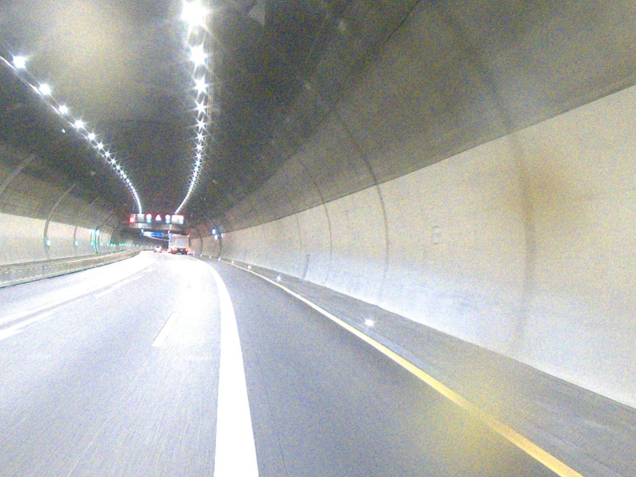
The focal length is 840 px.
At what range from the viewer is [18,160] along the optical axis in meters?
44.2

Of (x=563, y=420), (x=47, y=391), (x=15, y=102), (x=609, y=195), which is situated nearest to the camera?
(x=563, y=420)

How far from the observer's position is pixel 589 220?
10095 mm

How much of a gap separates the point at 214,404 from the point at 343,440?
183 centimetres

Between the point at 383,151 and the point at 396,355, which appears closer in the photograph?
the point at 396,355

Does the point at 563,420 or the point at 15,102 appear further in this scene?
the point at 15,102

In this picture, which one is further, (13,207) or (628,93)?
(13,207)

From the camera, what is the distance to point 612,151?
9274 mm

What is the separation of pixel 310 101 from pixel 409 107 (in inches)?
295

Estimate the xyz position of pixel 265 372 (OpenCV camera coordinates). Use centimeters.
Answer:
(-64, 157, 1032)

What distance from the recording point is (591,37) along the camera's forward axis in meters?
8.81

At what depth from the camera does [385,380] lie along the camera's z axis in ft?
32.7

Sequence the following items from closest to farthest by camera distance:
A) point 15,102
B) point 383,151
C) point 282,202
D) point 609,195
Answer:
point 609,195 < point 383,151 < point 15,102 < point 282,202

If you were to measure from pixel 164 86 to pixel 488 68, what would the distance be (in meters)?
25.8

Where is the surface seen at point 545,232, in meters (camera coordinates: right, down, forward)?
(3.00, -0.07, 11.42)

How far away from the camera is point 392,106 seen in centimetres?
1690

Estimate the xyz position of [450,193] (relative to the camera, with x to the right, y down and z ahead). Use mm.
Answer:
(2400, -794, 15616)

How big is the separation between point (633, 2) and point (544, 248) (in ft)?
14.0

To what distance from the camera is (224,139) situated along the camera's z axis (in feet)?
142

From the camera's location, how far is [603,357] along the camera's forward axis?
9.36m

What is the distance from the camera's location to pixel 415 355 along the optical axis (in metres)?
11.8

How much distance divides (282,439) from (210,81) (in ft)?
79.0

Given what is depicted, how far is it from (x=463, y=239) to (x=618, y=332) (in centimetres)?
605
